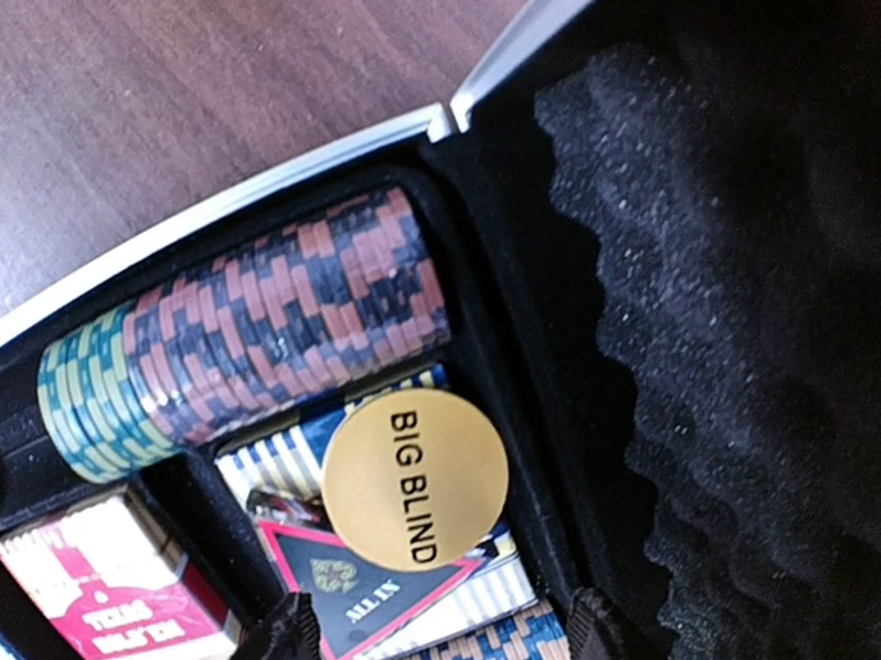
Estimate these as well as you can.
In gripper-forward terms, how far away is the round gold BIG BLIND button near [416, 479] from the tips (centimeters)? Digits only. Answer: 3.7
